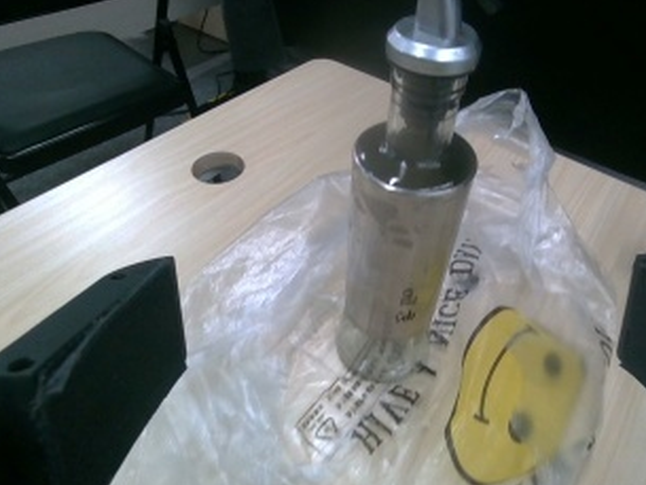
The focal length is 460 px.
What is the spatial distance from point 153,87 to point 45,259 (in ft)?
2.40

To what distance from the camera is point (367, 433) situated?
0.887 ft

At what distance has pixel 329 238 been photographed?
1.059 ft

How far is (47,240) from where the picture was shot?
384 mm

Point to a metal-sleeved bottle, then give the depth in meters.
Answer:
(409, 225), 0.197 meters

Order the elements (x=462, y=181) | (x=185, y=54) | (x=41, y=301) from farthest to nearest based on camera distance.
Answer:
1. (x=185, y=54)
2. (x=41, y=301)
3. (x=462, y=181)

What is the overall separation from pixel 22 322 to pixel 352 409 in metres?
0.24

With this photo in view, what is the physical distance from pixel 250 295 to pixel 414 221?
0.419 feet

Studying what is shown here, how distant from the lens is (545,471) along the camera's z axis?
24.1 centimetres

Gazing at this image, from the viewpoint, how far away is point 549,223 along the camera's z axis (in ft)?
1.07

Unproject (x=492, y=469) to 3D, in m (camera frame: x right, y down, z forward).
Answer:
(0.091, 0.122, 0.240)

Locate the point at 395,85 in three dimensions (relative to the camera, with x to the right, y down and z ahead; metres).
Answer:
(0.027, -0.059, 0.172)

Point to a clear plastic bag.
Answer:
(331, 337)

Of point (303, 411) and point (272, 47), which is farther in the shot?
point (272, 47)

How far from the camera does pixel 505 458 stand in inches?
9.56

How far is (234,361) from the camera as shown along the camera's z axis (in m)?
0.29

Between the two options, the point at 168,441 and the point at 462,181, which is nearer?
the point at 462,181

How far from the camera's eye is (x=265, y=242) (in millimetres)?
298

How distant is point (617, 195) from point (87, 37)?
1.18m
